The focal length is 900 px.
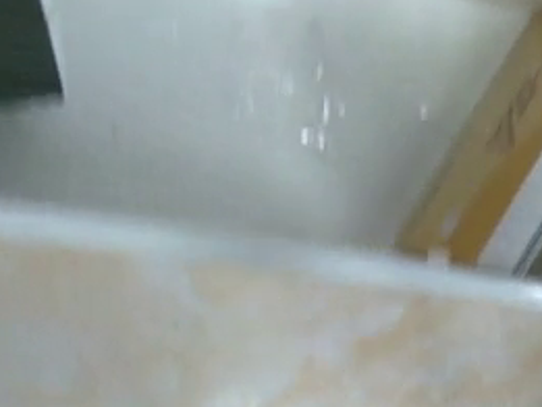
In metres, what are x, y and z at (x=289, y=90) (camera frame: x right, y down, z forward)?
(0.007, -0.033, 0.276)

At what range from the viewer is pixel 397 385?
285 mm

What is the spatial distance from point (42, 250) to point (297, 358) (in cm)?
7.9

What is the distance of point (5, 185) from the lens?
26.8 centimetres

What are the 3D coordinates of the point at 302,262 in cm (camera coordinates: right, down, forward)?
(0.9, 1.5, 23.4)

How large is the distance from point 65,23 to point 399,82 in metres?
0.09

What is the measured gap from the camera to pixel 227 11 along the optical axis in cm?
27.4

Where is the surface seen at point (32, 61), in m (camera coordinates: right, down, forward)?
(-0.059, -0.036, 0.258)

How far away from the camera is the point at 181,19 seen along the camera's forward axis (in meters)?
0.27

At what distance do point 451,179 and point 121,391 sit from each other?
11.6 centimetres

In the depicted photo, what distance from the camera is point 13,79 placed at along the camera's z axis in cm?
24.9

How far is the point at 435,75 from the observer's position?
27.9 cm

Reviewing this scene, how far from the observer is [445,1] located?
10.91 inches

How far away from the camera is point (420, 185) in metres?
0.28

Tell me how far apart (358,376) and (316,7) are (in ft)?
0.37

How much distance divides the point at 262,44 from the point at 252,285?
2.78 inches

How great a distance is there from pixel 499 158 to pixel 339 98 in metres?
0.06

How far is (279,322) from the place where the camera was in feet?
0.92
